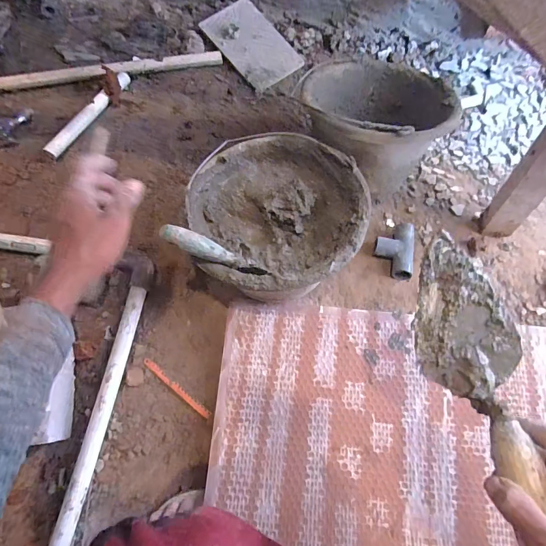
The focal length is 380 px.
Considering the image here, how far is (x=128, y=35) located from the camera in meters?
0.864

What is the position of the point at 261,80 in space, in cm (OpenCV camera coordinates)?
(-2.7, -43.0, 86.0)

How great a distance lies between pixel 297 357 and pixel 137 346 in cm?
26.1

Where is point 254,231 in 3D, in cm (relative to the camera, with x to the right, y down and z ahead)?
(-2.9, -6.3, 58.0)

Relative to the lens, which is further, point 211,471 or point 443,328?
point 211,471

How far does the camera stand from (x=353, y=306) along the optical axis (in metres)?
0.652

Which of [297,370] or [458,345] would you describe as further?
[297,370]

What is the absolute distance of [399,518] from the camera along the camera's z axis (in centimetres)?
52.4

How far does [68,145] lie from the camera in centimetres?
73.7

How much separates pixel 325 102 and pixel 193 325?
48.3 centimetres

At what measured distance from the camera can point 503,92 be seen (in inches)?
36.31

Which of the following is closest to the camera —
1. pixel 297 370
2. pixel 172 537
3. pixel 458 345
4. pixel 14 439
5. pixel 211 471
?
pixel 172 537

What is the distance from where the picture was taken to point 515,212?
2.214 ft

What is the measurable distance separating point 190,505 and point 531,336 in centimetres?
59.1

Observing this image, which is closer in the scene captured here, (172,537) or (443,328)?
(172,537)

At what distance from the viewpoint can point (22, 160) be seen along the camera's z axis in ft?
2.395

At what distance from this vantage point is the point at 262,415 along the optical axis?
22.13 inches

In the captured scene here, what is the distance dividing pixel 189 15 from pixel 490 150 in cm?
76.6

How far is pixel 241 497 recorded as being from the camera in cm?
52.0

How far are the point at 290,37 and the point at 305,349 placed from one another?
74.5cm

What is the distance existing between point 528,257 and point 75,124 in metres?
0.922

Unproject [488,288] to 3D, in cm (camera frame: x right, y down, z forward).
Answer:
(20.3, 1.5, 36.7)

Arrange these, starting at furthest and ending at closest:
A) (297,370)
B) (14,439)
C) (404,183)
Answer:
1. (404,183)
2. (297,370)
3. (14,439)
